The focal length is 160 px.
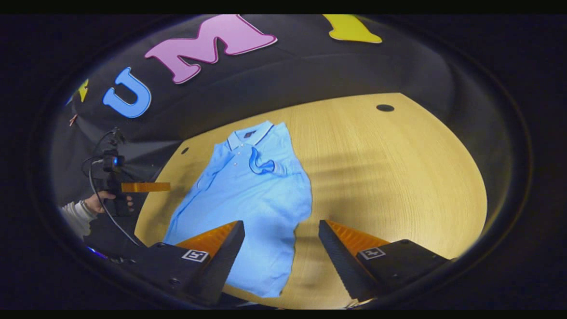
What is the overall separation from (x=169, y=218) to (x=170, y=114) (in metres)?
0.482

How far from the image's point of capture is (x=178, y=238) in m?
0.288

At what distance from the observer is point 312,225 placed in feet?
0.784

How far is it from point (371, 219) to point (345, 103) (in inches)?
17.46

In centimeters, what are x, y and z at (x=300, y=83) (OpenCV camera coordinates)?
(6.1, -30.0, 47.6)

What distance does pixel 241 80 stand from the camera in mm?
441

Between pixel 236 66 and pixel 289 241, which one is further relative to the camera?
pixel 236 66

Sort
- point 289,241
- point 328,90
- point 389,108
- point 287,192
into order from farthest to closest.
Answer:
point 328,90 → point 389,108 → point 287,192 → point 289,241

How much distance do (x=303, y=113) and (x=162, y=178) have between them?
709 mm

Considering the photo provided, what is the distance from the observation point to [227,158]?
0.459 meters

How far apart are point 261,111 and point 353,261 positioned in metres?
0.625

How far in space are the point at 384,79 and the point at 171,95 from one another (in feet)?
2.645

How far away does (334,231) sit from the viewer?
0.382 ft

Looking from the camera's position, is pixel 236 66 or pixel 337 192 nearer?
pixel 337 192

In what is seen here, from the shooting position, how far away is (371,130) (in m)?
0.350

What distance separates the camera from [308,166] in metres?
0.336

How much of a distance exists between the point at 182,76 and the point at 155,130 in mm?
403

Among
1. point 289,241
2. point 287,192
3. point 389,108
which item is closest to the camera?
point 289,241

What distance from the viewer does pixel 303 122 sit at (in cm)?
47.0

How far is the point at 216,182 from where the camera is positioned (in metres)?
0.399

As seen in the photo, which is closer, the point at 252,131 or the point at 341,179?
the point at 341,179

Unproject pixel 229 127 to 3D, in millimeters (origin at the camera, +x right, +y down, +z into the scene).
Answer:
(-235, -163, 636)

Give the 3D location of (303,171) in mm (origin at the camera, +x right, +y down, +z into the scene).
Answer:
(41, 27, 319)
